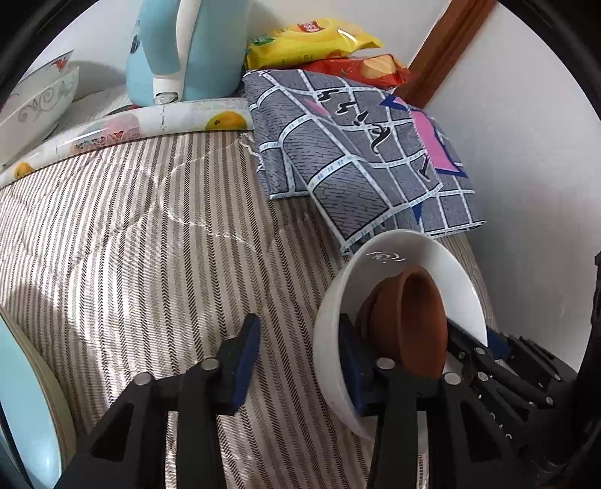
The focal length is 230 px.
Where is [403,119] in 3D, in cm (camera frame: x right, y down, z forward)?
(11.5, -15.2, 19.4)

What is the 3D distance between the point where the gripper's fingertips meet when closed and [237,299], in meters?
0.037

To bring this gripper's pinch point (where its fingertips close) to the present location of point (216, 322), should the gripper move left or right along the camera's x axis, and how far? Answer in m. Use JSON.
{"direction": "left", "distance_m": 0.046}

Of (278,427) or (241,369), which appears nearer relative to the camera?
(241,369)

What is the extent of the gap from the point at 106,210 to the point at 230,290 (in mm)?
118

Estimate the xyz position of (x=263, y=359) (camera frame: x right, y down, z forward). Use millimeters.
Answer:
(-19, 56, 124)

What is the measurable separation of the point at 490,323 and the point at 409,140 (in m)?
0.240

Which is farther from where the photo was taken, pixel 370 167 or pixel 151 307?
pixel 370 167

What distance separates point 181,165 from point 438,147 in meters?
0.281

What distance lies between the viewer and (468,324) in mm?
120

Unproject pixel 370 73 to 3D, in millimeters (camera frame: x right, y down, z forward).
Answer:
(81, -206, 181)

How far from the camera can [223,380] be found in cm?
7.0

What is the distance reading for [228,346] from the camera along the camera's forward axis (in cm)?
8.9

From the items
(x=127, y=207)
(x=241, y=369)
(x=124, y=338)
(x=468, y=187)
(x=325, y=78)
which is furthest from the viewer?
(x=468, y=187)

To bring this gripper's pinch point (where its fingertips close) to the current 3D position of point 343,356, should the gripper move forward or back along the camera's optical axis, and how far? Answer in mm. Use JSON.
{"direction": "back", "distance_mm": 46}

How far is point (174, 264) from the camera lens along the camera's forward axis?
13.0cm

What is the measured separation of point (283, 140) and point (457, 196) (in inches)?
8.30

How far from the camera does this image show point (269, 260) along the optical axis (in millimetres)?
153

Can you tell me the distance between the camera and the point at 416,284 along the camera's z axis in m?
0.123

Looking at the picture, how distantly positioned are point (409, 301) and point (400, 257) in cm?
2.8

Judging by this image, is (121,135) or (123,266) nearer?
(123,266)

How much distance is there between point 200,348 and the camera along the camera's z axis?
0.115 meters

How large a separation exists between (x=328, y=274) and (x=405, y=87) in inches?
18.60

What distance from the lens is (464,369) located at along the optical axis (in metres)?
0.092

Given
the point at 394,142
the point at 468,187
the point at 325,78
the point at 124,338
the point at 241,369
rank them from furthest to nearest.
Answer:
the point at 468,187 → the point at 394,142 → the point at 325,78 → the point at 124,338 → the point at 241,369

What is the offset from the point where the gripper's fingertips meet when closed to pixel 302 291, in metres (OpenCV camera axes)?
(0.004, -0.015, 0.019)

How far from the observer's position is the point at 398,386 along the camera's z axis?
0.204 feet
